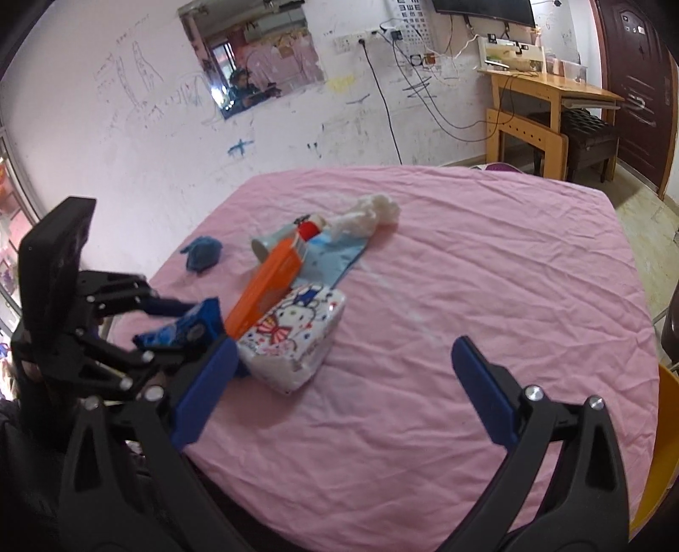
Of point (x=509, y=184) and point (x=268, y=371), is the latter farther from the camera? Reply YES or NO.
Answer:
NO
Say which is more distant from the camera: point (x=218, y=263) or point (x=325, y=327). Reply in plain English.
Answer:
I'd go with point (x=218, y=263).
Determine whether point (x=412, y=133) is positioned farther from the camera than point (x=339, y=445). Reply YES or NO.
Answer:
YES
